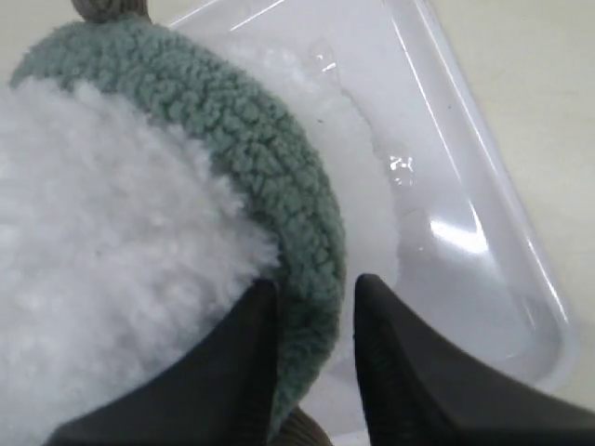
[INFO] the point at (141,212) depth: 10 cm
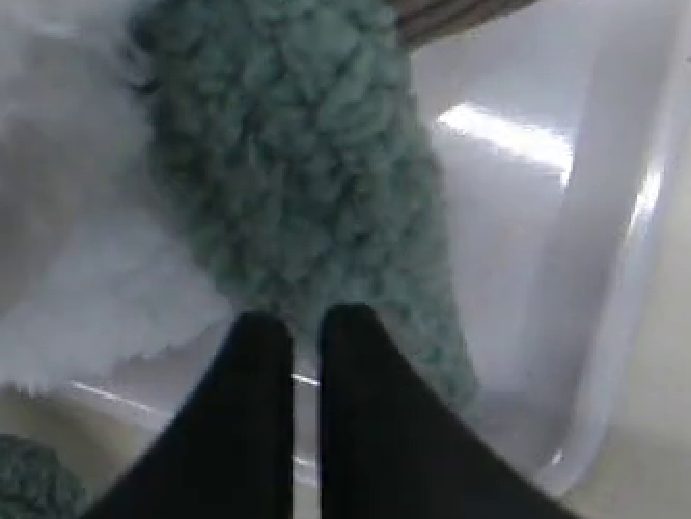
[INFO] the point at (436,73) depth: 23 cm
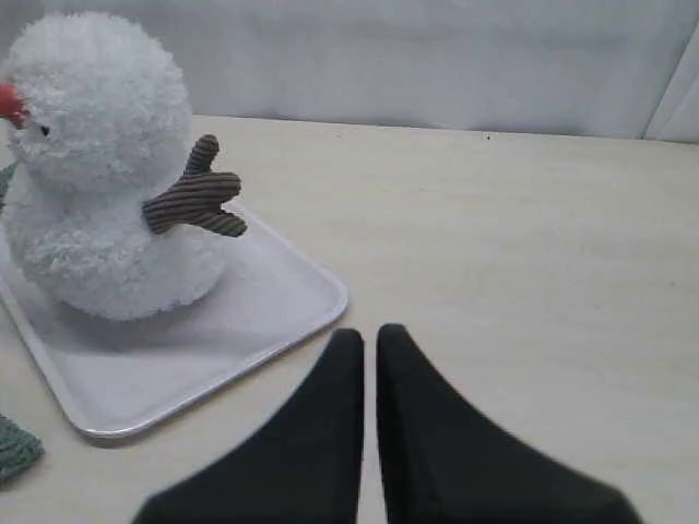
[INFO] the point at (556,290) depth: 43 cm
